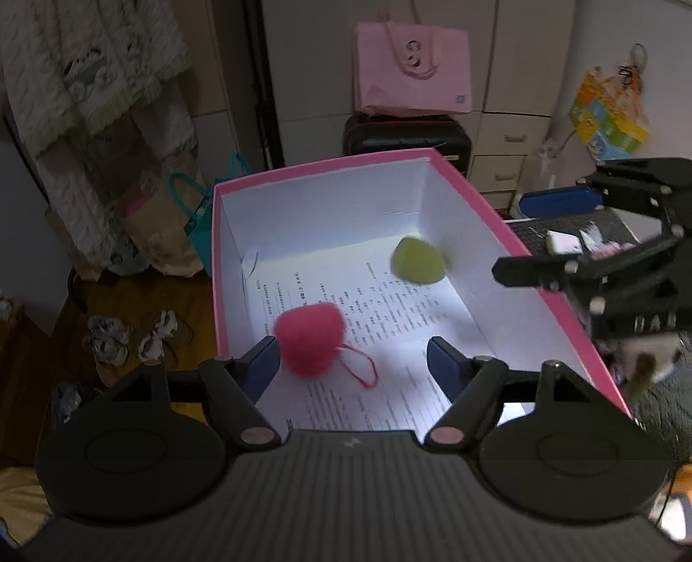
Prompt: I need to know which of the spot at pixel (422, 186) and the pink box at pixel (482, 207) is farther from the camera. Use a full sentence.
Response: Between the spot at pixel (422, 186) and the pink box at pixel (482, 207), the greater distance from the camera belongs to the spot at pixel (422, 186).

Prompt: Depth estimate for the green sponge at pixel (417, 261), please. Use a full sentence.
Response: The green sponge at pixel (417, 261) appears at a camera distance of 31.4 cm.

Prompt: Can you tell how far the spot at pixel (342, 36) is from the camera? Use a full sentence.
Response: The distance from the camera to the spot at pixel (342, 36) is 72.1 cm.

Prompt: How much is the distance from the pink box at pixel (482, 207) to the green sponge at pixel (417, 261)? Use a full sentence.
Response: A string stretched from the pink box at pixel (482, 207) to the green sponge at pixel (417, 261) would measure 9.3 cm.

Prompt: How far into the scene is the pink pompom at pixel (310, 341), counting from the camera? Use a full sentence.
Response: By my estimate, the pink pompom at pixel (310, 341) is 24.5 cm from the camera.

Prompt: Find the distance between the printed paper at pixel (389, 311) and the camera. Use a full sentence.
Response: In camera coordinates, the printed paper at pixel (389, 311) has a depth of 29.5 cm.

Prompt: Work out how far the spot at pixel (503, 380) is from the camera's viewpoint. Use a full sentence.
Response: The range from the camera to the spot at pixel (503, 380) is 8.6 cm.

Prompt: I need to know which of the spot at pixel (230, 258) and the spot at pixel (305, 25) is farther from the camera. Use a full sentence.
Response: Given the spot at pixel (230, 258) and the spot at pixel (305, 25), the farther one from the lens is the spot at pixel (305, 25).

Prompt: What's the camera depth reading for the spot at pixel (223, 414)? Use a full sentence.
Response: From the lens, the spot at pixel (223, 414) is about 6.8 cm away.

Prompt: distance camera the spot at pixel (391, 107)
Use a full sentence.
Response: The camera is separated from the spot at pixel (391, 107) by 77.1 cm.

